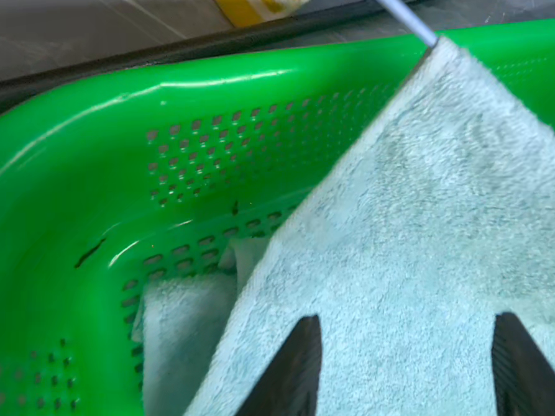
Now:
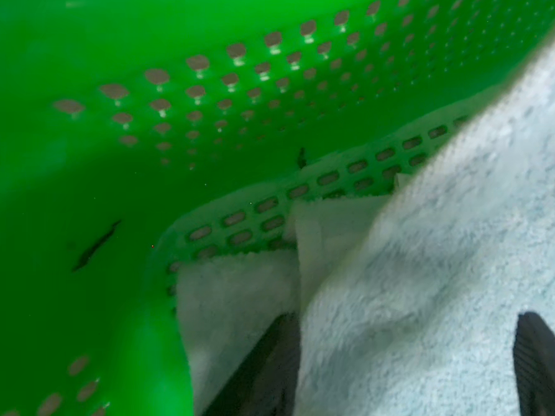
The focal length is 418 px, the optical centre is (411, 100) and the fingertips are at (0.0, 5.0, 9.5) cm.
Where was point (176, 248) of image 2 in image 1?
[134, 270]
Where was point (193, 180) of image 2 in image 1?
[160, 215]
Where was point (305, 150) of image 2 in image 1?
[238, 202]
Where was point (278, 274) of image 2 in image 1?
[218, 289]
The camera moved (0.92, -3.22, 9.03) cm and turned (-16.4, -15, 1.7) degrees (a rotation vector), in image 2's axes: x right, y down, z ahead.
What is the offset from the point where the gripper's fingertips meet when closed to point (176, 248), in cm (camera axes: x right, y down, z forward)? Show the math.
Same point in image 1: (134, 270)
Lens distortion: small
With the camera's turn undone = (134, 270) rotated by (16.4, 15, -1.7) degrees = (286, 135)
Disparity in y = 135 − 248 = -113 px
Pixels from centre = 135 − 100 = 35 px
Depth = (focal length × move down − pixels from centre × move ahead) ÷ disparity = (418 × (-3.22) − 35 × 9.03) ÷ (-113) = (-1345.96 − 316.05) ÷ (-113) = -1662.01 ÷ (-113) = 14.7 cm
Right of the camera ≈ -8.2 cm
Down from the camera ≈ 4.9 cm
Offset = (right, down, depth) − fingertips = (-8.2, 4.9, 14.7) − (0.0, 5.0, 9.5) = (-8.2, -0.1, 5.2) cm
Would the fingertips close on that exact spot? no
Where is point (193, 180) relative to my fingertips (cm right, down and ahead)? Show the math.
Same point in image 1: (160, 215)
Lens distortion: small
With the camera's turn undone = (160, 215) rotated by (16.4, 15, -1.7) degrees = (299, 91)
Disparity in x = 299 − 193 = 106 px
Pixels from centre = 299 − 411 = -112 px
Depth = (focal length × move right − pixels from centre × move ahead) ÷ disparity = (418 × 0.92 − (-112) × 9.03) ÷ 106 = (384.56 − (-1011.36)) ÷ 106 = 1395.92 ÷ 106 = 13.2 cm
Right of the camera = (x − centre x) × depth ÷ focal length = (193 − 411) × 13.2 ÷ 418 = -6.9 cm
Down from the camera = (y − centre y) × depth ÷ focal length = (180 − 100) × 13.2 ÷ 418 = 2.5 cm
Offset = (right, down, depth) − fingertips = (-6.9, 2.5, 13.2) − (0.0, 5.0, 9.5) = (-6.9, -2.5, 3.7) cm
Would the fingertips close on that exact spot? no
